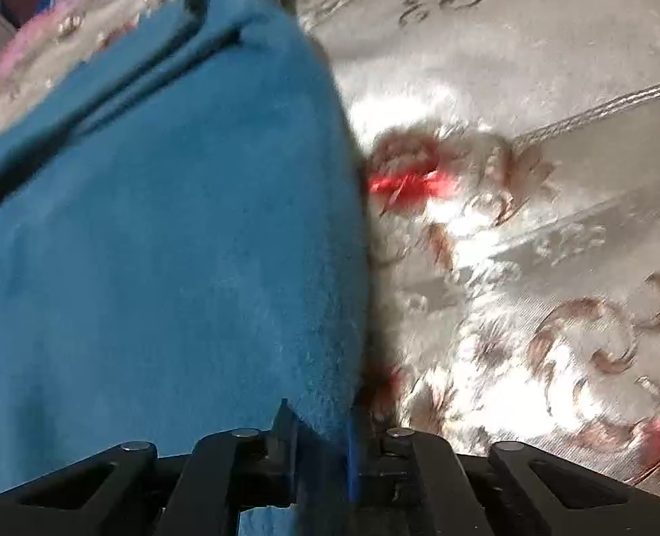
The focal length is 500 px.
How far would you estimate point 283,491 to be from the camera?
85 millimetres

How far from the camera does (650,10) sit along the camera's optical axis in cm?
19.4

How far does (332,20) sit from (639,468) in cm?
29.1

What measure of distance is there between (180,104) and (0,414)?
0.743 feet

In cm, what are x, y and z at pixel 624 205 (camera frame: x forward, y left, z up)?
(15.9, -10.7, 2.3)

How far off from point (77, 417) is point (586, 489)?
226 mm

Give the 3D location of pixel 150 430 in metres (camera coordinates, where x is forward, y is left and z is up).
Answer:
(0.189, 0.073, -0.066)

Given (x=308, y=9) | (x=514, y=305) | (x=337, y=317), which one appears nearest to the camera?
(x=337, y=317)

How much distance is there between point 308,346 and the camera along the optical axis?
0.450 ft

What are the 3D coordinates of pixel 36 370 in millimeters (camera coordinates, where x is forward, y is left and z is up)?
(248, 168, -57)

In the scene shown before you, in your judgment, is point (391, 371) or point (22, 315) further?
point (22, 315)

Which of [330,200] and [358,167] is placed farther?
[358,167]

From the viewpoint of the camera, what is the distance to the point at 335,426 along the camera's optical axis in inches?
4.68

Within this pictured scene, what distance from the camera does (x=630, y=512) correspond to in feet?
0.20

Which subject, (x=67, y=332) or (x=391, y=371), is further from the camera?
(x=67, y=332)

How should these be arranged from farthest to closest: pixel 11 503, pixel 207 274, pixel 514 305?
pixel 207 274 → pixel 514 305 → pixel 11 503

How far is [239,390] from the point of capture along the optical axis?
0.17 metres

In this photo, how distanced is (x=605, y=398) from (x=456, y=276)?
2.72 inches

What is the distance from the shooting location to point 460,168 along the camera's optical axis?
0.20 metres

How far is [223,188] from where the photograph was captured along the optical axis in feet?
0.78

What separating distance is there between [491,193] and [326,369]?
10.2 centimetres

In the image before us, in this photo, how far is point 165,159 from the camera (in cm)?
27.8

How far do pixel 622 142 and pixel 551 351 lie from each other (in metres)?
0.09
